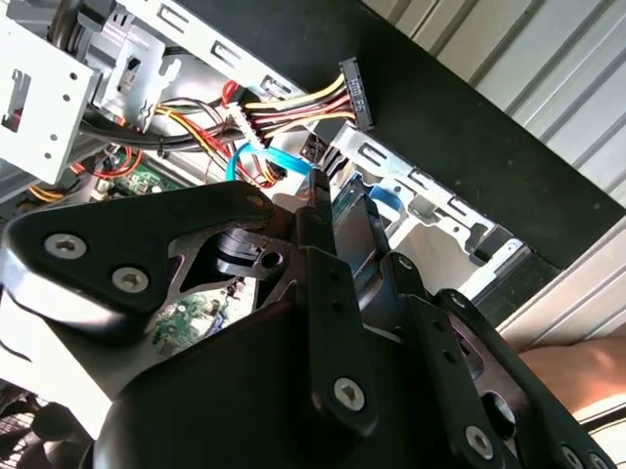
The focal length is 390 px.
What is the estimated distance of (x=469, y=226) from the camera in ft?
0.574

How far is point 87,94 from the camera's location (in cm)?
16.4

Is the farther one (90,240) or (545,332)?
(545,332)

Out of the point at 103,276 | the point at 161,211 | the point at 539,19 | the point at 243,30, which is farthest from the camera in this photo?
the point at 539,19

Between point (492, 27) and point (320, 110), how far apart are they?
0.727 ft

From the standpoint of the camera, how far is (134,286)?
6.9cm

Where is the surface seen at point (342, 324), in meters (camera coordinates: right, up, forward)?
(0.006, -0.019, 0.079)

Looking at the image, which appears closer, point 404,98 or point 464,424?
point 464,424

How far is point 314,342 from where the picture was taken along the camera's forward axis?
71 mm

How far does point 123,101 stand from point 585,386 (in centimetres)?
50.4

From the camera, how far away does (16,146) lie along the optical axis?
0.570 feet

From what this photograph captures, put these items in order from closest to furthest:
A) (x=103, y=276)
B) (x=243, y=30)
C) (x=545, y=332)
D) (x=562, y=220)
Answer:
1. (x=103, y=276)
2. (x=243, y=30)
3. (x=562, y=220)
4. (x=545, y=332)

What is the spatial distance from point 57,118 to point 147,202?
0.115 m

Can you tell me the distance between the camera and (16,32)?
15.2cm

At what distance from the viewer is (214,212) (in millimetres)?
98

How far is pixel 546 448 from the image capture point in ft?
0.262

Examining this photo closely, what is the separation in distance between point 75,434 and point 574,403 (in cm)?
48.7

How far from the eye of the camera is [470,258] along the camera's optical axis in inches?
7.17

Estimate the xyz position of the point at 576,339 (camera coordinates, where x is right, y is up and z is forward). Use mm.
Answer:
(289, -117, 417)

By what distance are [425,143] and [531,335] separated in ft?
1.182

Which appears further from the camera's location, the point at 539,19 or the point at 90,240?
the point at 539,19

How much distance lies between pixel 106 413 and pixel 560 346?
1.587 feet

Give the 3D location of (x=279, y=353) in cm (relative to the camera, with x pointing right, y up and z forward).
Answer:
(-0.6, -2.3, 7.5)
